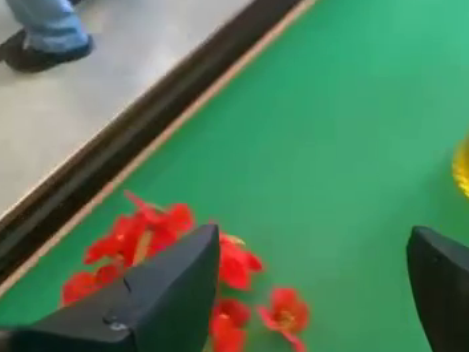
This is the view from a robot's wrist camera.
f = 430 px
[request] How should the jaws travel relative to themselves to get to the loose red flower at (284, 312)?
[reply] Left by 0.2 in; down by 4.1 in; forward by 4.1 in.
